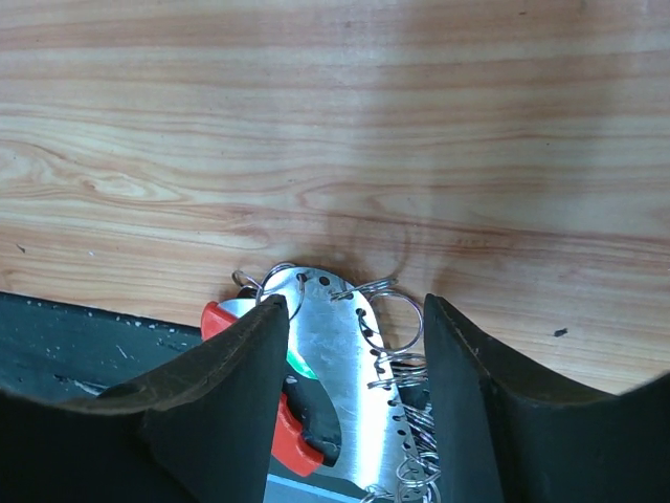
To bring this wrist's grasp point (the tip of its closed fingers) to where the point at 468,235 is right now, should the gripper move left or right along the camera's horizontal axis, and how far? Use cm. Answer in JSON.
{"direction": "right", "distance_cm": 3.8}

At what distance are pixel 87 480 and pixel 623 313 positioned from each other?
0.139 metres

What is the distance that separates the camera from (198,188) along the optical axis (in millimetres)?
159

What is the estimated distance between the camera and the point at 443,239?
136 mm

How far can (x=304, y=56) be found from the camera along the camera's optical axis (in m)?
0.117

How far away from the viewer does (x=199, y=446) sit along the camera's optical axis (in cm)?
6.8

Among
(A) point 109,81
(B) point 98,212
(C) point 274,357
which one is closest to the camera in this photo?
(C) point 274,357

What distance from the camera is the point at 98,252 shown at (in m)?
0.205

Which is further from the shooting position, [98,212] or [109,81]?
[98,212]

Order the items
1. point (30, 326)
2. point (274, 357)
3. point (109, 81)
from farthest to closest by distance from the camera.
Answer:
point (30, 326)
point (109, 81)
point (274, 357)

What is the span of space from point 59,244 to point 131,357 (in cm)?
7.5

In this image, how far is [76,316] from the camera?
24.6 cm

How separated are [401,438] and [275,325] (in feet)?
0.346

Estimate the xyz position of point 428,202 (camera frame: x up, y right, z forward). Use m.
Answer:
(0.014, 0.028, 0.130)

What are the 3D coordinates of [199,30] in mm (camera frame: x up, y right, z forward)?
(60, -37, 123)

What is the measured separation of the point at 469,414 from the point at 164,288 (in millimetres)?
160

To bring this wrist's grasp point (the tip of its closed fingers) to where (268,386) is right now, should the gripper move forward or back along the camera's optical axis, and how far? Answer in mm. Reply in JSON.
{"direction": "back", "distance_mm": 35}

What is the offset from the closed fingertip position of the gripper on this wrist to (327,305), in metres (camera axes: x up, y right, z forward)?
(-0.002, -0.004, 0.015)

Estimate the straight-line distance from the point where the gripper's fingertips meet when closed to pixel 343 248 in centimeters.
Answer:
1.8

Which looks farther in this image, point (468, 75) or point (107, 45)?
point (107, 45)

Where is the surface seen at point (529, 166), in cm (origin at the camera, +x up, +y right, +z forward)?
(2.2, 5.0, 11.3)

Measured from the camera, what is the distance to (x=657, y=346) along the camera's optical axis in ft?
0.432

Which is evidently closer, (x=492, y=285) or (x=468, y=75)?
(x=468, y=75)

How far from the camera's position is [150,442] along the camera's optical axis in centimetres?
5.3

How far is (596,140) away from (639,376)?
0.281 ft

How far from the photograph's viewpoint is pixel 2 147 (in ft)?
0.602
